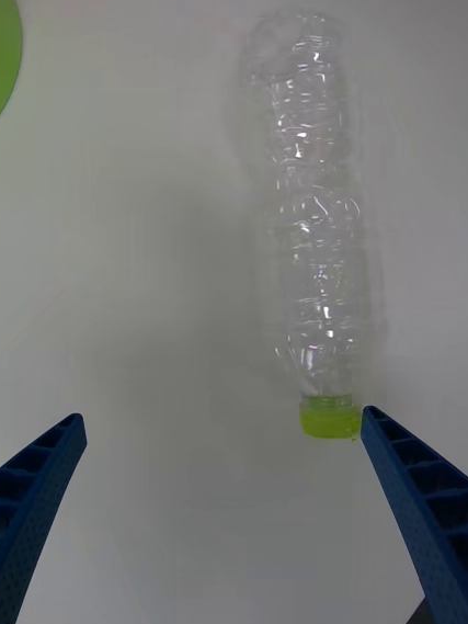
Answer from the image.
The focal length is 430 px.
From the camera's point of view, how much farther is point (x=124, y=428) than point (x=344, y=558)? 47 millimetres
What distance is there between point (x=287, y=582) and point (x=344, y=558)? 37 millimetres
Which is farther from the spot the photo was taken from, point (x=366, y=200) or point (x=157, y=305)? point (x=157, y=305)
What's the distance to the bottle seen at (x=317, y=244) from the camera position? 246 millimetres
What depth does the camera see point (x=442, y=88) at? 226 millimetres
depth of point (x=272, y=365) 257 millimetres
